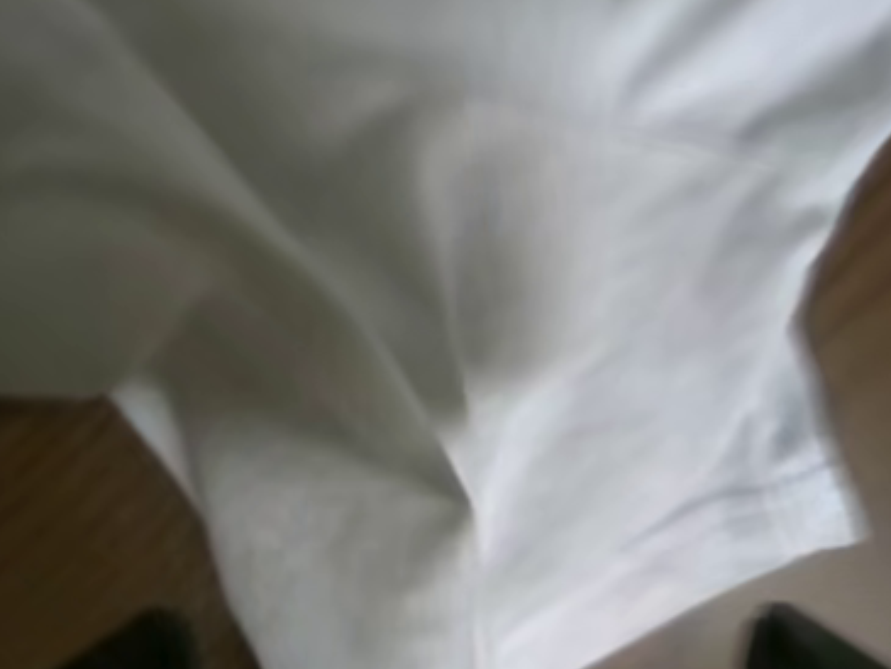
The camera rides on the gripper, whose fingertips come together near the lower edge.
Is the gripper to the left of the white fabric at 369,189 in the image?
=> no
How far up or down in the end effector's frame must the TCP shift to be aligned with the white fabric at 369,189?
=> 4.1 cm up
